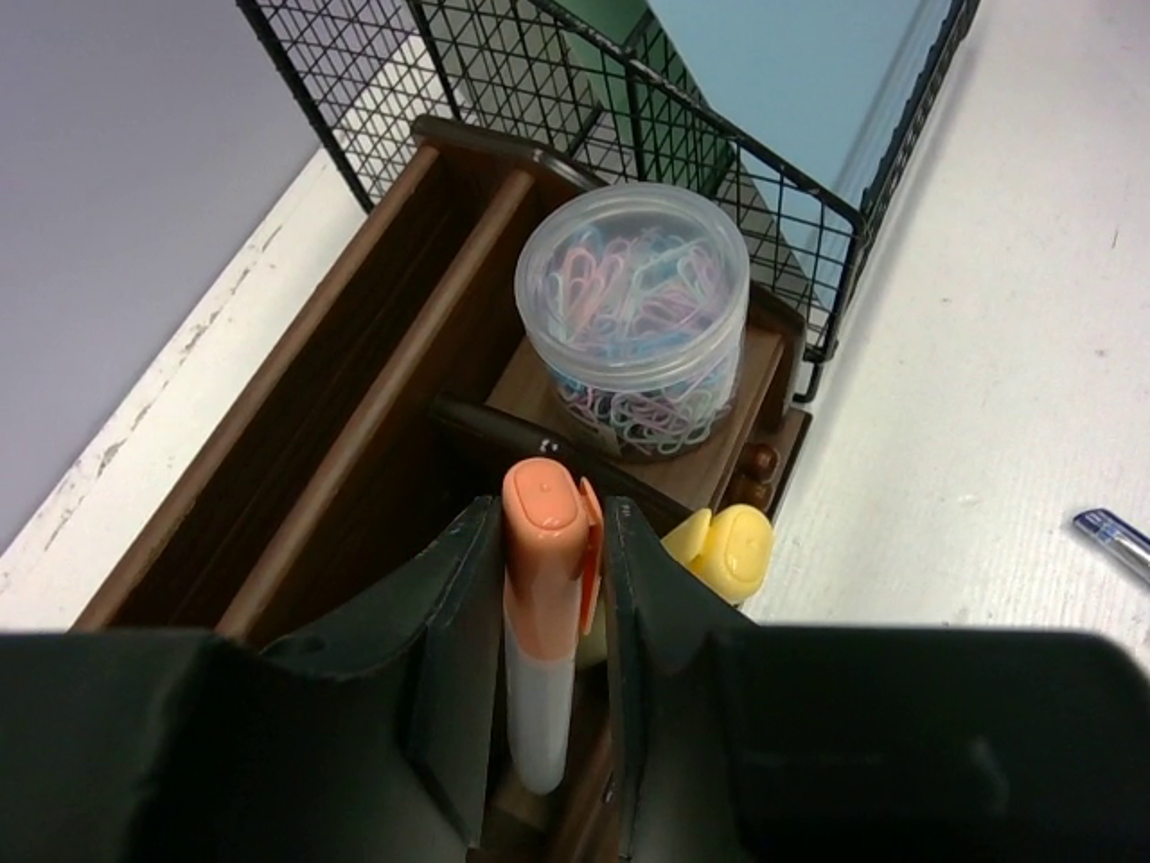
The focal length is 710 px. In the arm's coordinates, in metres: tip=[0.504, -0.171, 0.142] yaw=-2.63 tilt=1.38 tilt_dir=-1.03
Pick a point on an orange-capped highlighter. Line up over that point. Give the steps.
Orange-capped highlighter: at (552, 520)
Where the gripper would land: (552, 518)
Offset right in the image ≈ 0.004 m
Offset up in the image ≈ -0.008 m
Image right, in the arm's axes = (cos(yaw), sin(yaw)) = (cos(-2.63), sin(-2.63)) = (-0.872, -0.490)
Image up, in the arm's axes = (-sin(yaw), cos(yaw)) = (0.490, -0.872)
Move = offset right × image right + offset up × image up = 0.004 × (-0.872, -0.490) + (-0.008) × (0.490, -0.872) = (-0.007, 0.005) m
Target = tip + move = (0.504, -0.171) + (-0.007, 0.005) = (0.497, -0.166) m
Length of the move = √((-0.007)² + 0.005²) = 0.009 m
Lined up already (within 0.02 m)? 0.009 < 0.02, so yes
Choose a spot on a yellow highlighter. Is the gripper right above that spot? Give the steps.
Yellow highlighter: at (725, 549)
Where the gripper would land: (552, 518)
Offset right in the image ≈ 0.035 m
Offset up in the image ≈ -0.003 m
Image right, in the arm's axes = (cos(yaw), sin(yaw)) = (cos(-2.63), sin(-2.63)) = (-0.872, -0.490)
Image up, in the arm's axes = (-sin(yaw), cos(yaw)) = (0.490, -0.872)
Move = offset right × image right + offset up × image up = 0.035 × (-0.872, -0.490) + (-0.003) × (0.490, -0.872) = (-0.032, -0.015) m
Target = tip + move = (0.504, -0.171) + (-0.032, -0.015) = (0.472, -0.186) m
Length of the move = √((-0.032)² + (-0.015)²) = 0.035 m
Lined up (within 0.02 m)? 0.035 ≥ 0.02, so no
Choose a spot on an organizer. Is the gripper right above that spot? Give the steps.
Organizer: at (601, 76)
Where the gripper would land: (552, 518)
Offset right in the image ≈ 0.014 m
Offset up in the image ≈ 0.133 m
Image right, in the arm's axes = (cos(yaw), sin(yaw)) = (cos(-2.63), sin(-2.63)) = (-0.872, -0.490)
Image up, in the arm's axes = (-sin(yaw), cos(yaw)) = (0.490, -0.872)
Move = offset right × image right + offset up × image up = 0.014 × (-0.872, -0.490) + 0.133 × (0.490, -0.872) = (0.053, -0.123) m
Target = tip + move = (0.504, -0.171) + (0.053, -0.123) = (0.557, -0.294) m
Length of the move = √(0.053² + (-0.123)²) = 0.134 m
Lined up (within 0.02 m)? 0.134 ≥ 0.02, so no
